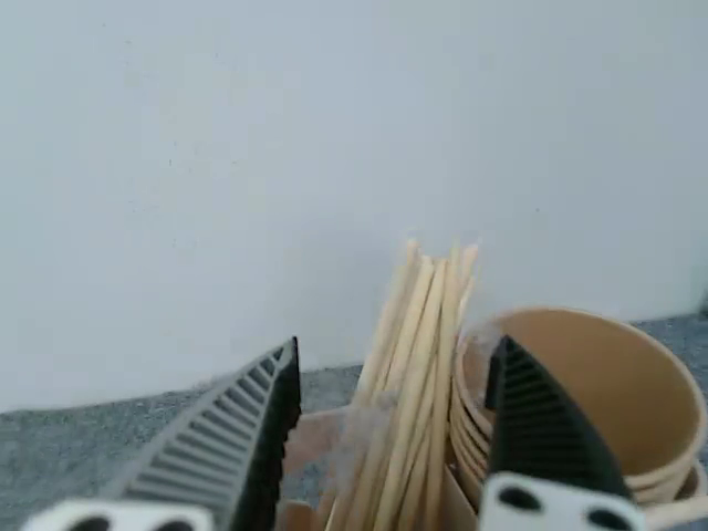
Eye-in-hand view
(1) Check if the spot at pixel (300, 295) is closer to camera than the wall at (333, 132). Answer yes or no.
Solution: no
(2) What's the camera's distance to the spot at pixel (688, 329)? (in millimetres) Number only.
Solution: 453
(3) Estimate how far from the lens the spot at pixel (580, 56) is. (in millimetres) Number only.
Solution: 332
(4) What's the distance from my viewpoint to the spot at pixel (358, 267)? (in millimetres) Number only.
Solution: 398
(5) Along the optical axis, what's the offset from the spot at pixel (415, 176) to the spot at pixel (564, 240)? (in millimetres) Number only.
Solution: 57
(6) How much is the distance from the wall at (333, 132) to the spot at pixel (580, 56)? (in millimetres) Number only.
Solution: 171
(7) Judge whether the spot at pixel (271, 332) lies more than 900 millimetres away from the camera. Answer yes or no.
Solution: no
(8) What's the as-the-crow-flies distance from the spot at pixel (415, 176) to the spot at pixel (688, 329)? (in millimetres) Number only.
Solution: 299
